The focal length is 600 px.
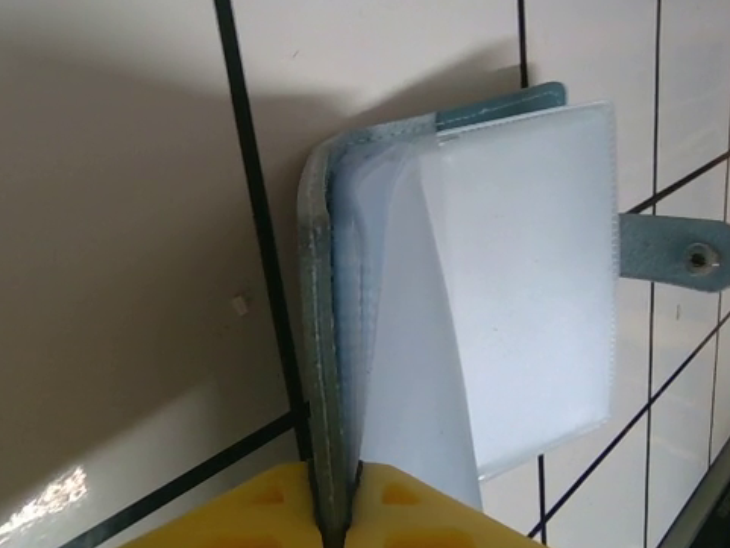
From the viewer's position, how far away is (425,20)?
145mm

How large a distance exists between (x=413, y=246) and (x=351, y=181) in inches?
0.85

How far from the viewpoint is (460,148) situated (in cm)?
13.3

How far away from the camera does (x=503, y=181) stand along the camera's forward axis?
141 mm

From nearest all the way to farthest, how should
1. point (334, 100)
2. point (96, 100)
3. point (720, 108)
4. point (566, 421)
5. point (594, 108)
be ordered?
1. point (96, 100)
2. point (334, 100)
3. point (594, 108)
4. point (566, 421)
5. point (720, 108)

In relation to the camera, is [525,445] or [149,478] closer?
[149,478]

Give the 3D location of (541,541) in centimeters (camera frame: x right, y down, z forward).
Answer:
(6.7, 10.2, 23.1)

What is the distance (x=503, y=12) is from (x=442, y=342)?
0.311 feet

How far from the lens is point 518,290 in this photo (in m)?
0.151

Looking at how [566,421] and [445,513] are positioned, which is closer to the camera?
[445,513]

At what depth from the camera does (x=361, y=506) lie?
7.7cm

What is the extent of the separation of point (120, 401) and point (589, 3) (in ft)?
0.615

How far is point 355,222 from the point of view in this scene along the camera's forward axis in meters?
0.110

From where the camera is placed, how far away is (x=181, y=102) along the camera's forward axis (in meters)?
0.103

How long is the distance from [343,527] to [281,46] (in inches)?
3.48

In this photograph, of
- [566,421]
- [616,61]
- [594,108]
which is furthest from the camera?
[616,61]

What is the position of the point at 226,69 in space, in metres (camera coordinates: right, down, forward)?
(-0.025, -0.037, 0.108)

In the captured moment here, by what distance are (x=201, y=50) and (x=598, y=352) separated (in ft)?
0.439

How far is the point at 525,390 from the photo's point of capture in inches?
6.39

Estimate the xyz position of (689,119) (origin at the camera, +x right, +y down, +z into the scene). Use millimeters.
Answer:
(147, -70, 280)

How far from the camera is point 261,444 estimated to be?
126 millimetres

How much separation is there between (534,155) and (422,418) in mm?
67
